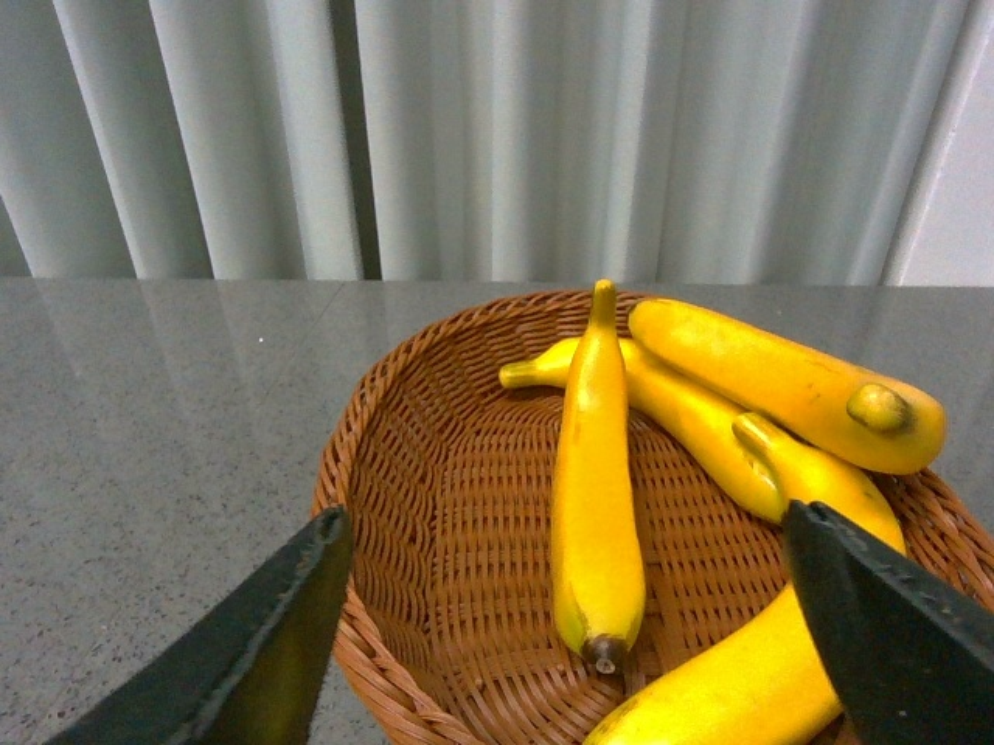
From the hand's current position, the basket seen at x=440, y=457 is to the left.
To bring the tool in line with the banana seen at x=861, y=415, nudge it right.
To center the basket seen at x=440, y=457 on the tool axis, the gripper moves 4 cm left and 14 cm down.
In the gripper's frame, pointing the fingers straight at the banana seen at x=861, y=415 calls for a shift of 11 cm right and 4 cm down.
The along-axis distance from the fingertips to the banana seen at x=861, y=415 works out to 9 cm.
